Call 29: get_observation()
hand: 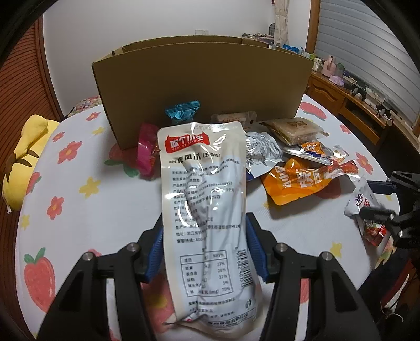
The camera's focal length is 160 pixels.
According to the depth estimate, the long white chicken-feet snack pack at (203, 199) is 9.6 cm from the camera.
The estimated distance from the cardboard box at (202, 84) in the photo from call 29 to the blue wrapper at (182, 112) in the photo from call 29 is 4.5 cm.
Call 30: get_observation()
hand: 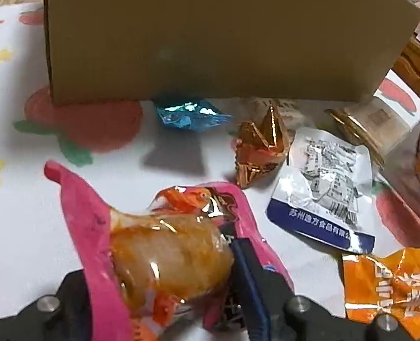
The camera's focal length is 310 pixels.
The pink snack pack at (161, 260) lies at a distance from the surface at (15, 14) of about 32.6 cm.
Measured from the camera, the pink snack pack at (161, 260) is 8.2 cm away.
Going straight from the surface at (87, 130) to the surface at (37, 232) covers 7.1 cm.
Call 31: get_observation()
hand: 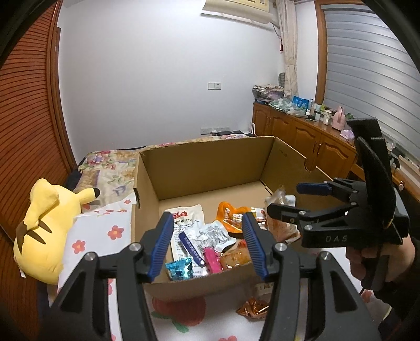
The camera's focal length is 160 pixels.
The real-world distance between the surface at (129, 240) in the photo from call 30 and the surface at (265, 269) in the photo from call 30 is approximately 4.7 cm.
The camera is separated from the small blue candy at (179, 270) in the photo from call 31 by 18.7 cm.
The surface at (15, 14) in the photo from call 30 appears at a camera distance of 25.1 cm.
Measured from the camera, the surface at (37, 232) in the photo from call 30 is 12.1 cm away.
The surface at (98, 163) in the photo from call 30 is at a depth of 15.6 cm.
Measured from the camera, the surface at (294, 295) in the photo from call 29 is 4.2 cm away.
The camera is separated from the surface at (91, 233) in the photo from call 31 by 25.6 cm.
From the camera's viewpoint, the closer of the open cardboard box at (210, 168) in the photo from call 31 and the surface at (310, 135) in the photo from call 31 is the open cardboard box at (210, 168) in the photo from call 31.
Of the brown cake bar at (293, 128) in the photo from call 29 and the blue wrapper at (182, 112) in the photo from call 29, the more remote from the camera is the brown cake bar.
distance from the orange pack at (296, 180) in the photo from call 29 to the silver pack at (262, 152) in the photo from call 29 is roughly 4.8 cm
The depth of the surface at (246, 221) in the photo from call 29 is 9.9 cm.
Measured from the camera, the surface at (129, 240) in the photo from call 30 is 8.4 cm away.
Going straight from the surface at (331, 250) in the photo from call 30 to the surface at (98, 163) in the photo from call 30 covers 13.9 cm.
